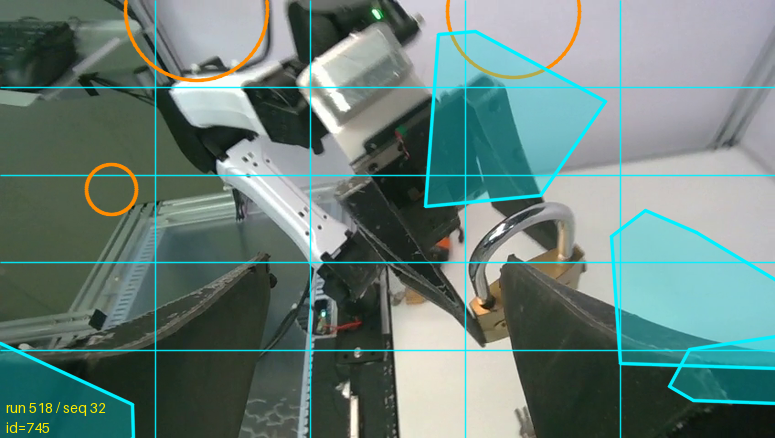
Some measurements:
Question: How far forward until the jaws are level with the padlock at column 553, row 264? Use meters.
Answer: around 0.031 m

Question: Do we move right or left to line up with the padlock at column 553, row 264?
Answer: right

